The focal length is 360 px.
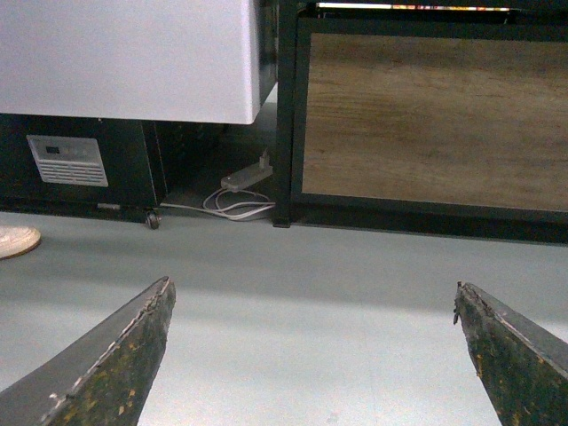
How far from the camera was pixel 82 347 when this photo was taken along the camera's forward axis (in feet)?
0.229

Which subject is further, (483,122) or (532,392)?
(483,122)

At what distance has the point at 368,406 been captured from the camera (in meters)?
0.619

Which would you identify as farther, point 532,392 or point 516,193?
point 516,193

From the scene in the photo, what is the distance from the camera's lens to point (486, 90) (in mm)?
821

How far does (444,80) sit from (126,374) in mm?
920

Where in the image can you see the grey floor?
[354, 244]

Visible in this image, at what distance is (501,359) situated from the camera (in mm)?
81

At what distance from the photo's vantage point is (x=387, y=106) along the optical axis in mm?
865

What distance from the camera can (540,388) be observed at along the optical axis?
0.071 m

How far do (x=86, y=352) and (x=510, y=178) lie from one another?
3.521 feet

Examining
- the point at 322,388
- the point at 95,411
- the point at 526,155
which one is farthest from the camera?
the point at 526,155

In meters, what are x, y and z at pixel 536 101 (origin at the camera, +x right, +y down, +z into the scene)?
(0.592, -0.271, 0.821)

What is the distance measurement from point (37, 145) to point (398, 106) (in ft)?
3.245

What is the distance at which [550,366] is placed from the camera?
0.225 ft

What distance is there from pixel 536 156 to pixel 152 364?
1.062 m

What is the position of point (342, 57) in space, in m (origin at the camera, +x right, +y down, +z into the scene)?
(0.136, -0.372, 0.821)

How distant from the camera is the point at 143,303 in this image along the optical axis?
0.273ft
